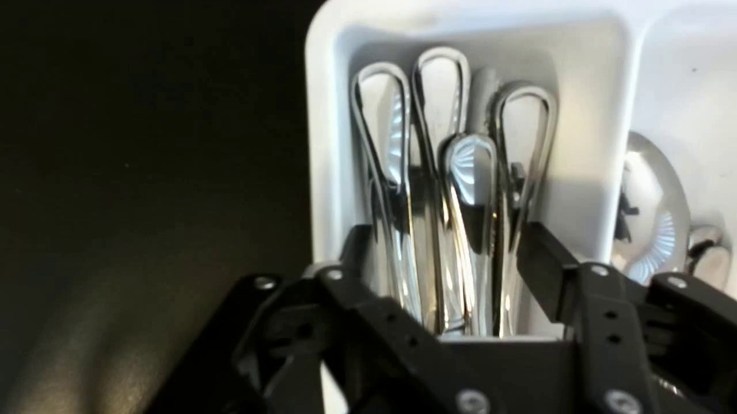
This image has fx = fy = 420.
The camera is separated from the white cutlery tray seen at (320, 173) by 14.7 cm.
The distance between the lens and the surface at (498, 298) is 17.6 cm.
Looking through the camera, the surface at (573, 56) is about 15.1 cm away.
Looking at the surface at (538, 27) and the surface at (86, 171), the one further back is the surface at (86, 171).
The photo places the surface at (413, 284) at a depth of 17.3 cm.
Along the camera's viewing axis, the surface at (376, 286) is 17.3 cm out.
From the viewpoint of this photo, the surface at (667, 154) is 18.1 cm away.
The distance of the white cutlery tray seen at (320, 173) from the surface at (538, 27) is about 9.1 cm.
